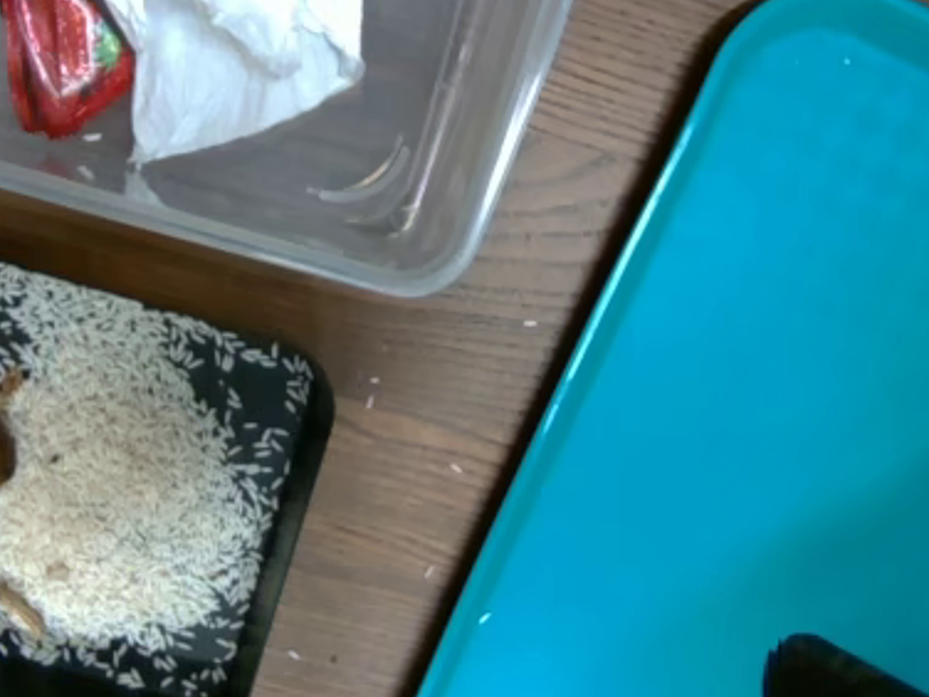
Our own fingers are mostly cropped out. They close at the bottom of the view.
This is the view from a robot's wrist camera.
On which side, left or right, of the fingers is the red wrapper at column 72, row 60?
left

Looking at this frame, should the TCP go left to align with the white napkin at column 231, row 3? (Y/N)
Y

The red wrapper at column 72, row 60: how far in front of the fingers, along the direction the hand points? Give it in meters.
0.226 m

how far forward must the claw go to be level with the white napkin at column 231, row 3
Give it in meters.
0.220 m

